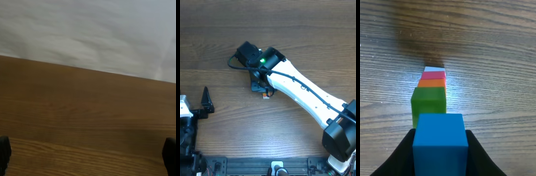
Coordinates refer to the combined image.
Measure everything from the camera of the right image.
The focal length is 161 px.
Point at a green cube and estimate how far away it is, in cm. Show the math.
Location: (429, 104)
Edges: (411, 107), (446, 105)
Apparent size = sqrt((446 - 411)**2 + (107 - 105)**2) = 35 px
True size ~ 2.6 cm
Distance = focal length * true size / apparent size = 161 * 2.6 / 35 = 12.0 cm
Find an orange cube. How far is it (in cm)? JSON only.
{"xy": [431, 83], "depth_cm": 14.8}
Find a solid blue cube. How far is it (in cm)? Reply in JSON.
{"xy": [440, 142], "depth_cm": 8.0}
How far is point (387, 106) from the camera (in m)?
0.23
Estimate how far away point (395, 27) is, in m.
0.19
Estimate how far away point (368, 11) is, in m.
0.19
